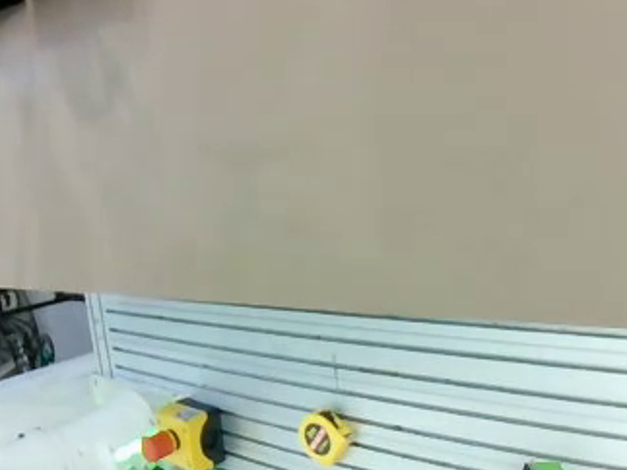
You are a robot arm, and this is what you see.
Input: In this picture, how far from the camera is the counter near [476, 59]? Answer in a sentence.
Output: The range from the camera to the counter near [476, 59] is 44 cm.
Input: In this picture, how far from the camera is pixel [165, 420]? Answer in a sentence.
Output: The range from the camera to pixel [165, 420] is 90 cm.
Input: In this picture, how far from the camera is pixel [530, 183]? Answer in a sentence.
Output: The range from the camera to pixel [530, 183] is 43 cm.
Input: In this picture, how far from the camera is pixel [12, 100]? Answer in a sentence.
Output: The range from the camera to pixel [12, 100] is 88 cm.
Input: In this picture, how far from the camera is pixel [214, 212]? Answer in a sentence.
Output: The range from the camera to pixel [214, 212] is 64 cm.
Input: In this picture, how far from the camera is pixel [49, 371]? Answer in a sentence.
Output: The range from the camera to pixel [49, 371] is 220 cm.
Input: Compute the depth of pixel [573, 430] in camera coordinates. Answer in a sentence.
Output: Looking through the camera, pixel [573, 430] is about 58 cm away.
